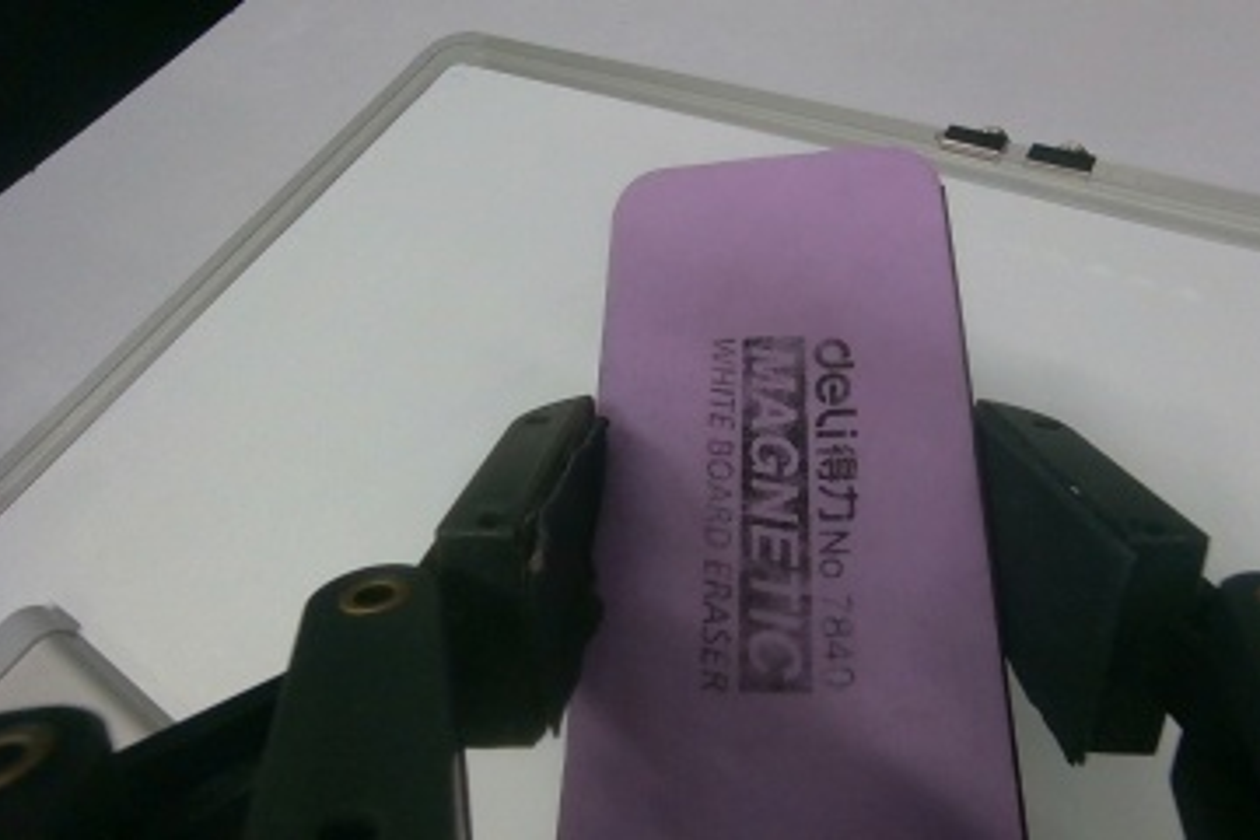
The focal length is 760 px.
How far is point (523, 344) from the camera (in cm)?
22.4
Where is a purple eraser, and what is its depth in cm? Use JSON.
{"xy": [792, 712], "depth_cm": 7.8}
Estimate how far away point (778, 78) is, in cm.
27.2
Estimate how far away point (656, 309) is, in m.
0.10
